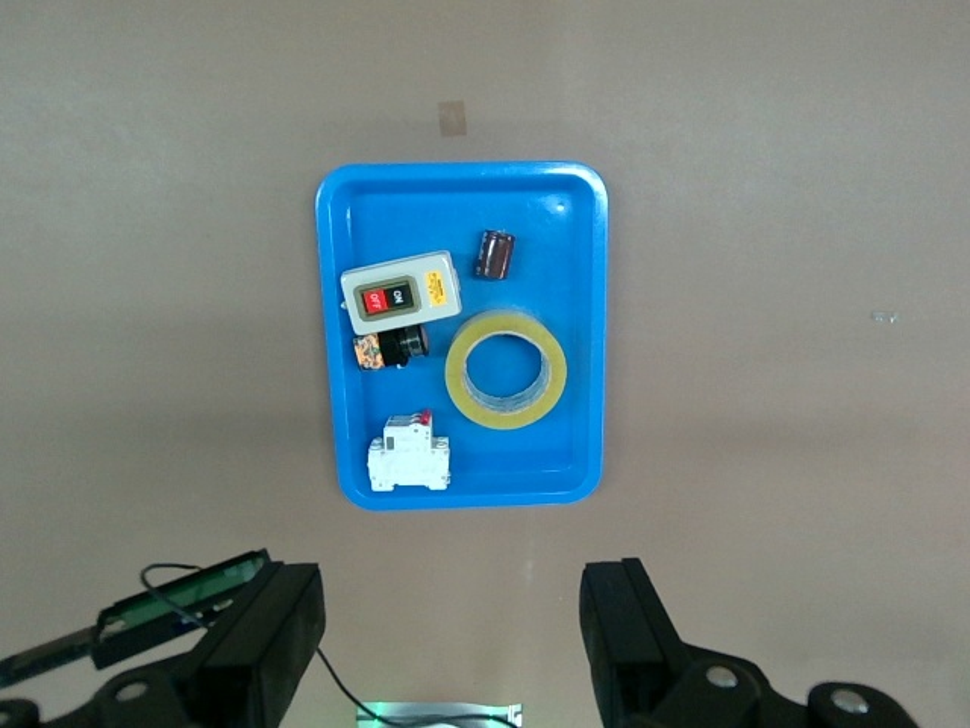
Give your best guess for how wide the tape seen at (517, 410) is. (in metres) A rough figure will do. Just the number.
0.11
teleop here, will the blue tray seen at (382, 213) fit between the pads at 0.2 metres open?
nope
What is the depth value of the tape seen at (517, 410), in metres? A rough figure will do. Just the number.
0.56
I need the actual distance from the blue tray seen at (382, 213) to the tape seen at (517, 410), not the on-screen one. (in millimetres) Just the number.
225
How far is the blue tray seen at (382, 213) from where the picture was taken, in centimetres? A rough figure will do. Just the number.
55
